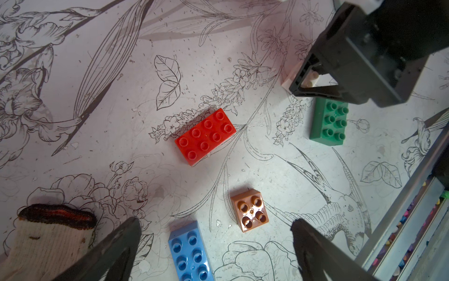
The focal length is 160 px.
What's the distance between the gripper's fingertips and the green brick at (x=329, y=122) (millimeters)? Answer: 183
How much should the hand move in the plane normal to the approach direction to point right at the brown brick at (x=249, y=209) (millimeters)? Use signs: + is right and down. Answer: 35, 53
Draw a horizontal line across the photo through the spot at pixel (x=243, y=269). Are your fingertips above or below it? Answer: Above
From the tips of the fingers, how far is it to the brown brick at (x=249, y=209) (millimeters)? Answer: 85
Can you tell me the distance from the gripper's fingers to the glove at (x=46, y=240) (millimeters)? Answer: 179
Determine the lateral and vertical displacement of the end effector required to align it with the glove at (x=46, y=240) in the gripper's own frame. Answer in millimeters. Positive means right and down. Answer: -165, 63
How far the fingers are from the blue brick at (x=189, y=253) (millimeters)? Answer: 88
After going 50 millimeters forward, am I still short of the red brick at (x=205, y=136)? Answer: Yes
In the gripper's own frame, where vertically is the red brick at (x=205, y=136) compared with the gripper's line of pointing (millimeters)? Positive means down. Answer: -11
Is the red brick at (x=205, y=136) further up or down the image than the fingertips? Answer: Up
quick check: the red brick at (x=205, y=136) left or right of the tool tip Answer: left
